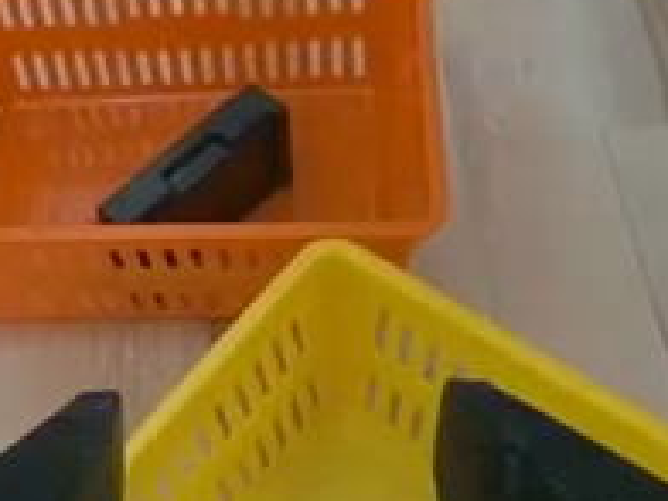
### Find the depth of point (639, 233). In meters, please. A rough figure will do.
around 0.33m

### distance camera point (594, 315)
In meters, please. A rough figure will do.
around 0.32m

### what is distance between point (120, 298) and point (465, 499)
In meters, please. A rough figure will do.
around 0.22m

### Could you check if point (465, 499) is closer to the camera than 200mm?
yes

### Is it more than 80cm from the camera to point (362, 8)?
no

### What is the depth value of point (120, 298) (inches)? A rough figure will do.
around 12in

